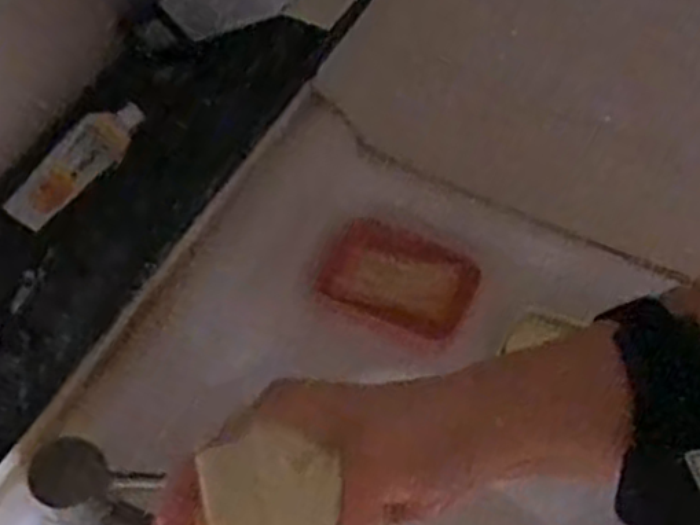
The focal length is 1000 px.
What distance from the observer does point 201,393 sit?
77.6 cm

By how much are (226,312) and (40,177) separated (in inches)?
10.65

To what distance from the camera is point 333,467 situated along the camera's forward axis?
359mm

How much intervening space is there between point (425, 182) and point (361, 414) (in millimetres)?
500

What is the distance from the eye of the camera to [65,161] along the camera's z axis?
0.55m

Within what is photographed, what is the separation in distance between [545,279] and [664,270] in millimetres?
104

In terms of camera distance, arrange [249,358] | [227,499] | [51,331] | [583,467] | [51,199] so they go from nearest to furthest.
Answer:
[227,499], [583,467], [51,331], [51,199], [249,358]

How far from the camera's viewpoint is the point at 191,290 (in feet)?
2.57

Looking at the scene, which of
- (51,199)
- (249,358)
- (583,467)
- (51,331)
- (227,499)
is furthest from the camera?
(249,358)

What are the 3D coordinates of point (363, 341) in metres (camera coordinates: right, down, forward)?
(0.012, 0.066, 0.835)

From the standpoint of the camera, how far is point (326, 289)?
85.0 centimetres

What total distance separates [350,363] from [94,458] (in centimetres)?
27.0

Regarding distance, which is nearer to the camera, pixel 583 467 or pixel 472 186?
pixel 583 467

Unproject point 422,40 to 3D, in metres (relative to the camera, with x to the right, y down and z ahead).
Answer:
(0.057, -0.172, 0.777)

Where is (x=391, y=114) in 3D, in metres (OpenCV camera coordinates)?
(0.036, -0.126, 0.854)

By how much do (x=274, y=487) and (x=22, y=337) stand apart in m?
0.20

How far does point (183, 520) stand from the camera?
34.9cm

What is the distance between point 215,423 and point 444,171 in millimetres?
286

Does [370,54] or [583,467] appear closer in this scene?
[583,467]

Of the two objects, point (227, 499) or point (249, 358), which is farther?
point (249, 358)

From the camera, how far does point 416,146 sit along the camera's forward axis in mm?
862

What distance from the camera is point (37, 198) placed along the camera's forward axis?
21.62 inches

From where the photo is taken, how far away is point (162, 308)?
0.77m
